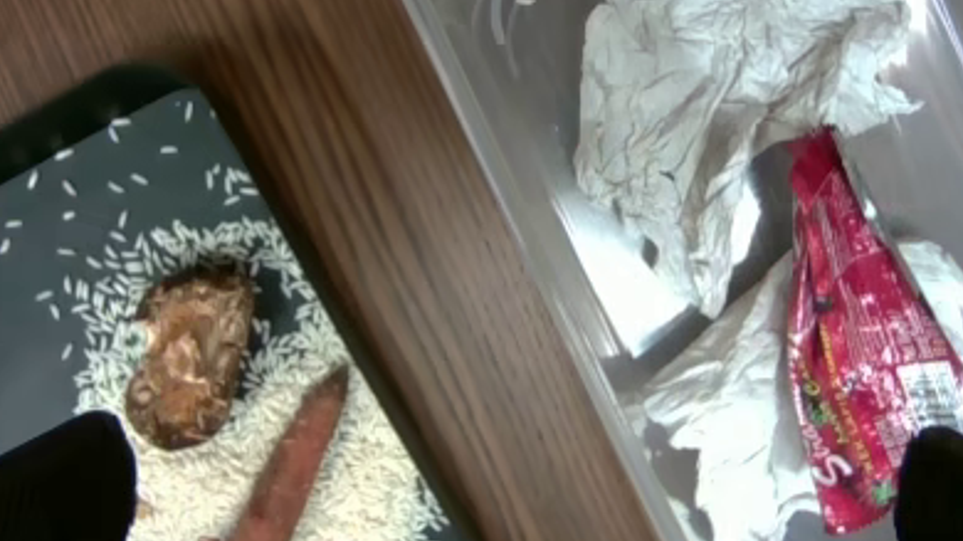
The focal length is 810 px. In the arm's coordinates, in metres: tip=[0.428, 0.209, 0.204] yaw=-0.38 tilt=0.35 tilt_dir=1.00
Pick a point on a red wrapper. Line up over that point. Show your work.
Red wrapper: at (880, 384)
Where the gripper would land: (478, 199)
Offset right in the image ≈ 0.137 m
Offset up in the image ≈ -0.056 m
Image right, in the arm's axes = (cos(yaw), sin(yaw)) = (cos(-0.38), sin(-0.38)) = (0.929, -0.371)
Image up, in the arm's axes = (-sin(yaw), cos(yaw)) = (0.371, 0.929)
Move = offset right · image right + offset up · image up = 0.137 · (0.929, -0.371) + (-0.056) · (0.371, 0.929) = (0.106, -0.103) m
New position = tip + move = (0.428, 0.209) + (0.106, -0.103) = (0.534, 0.106) m
Distance to move = √(0.106² + (-0.103)²) = 0.148 m
Lined up already (within 0.02 m)? 0.148 ≥ 0.02, so no
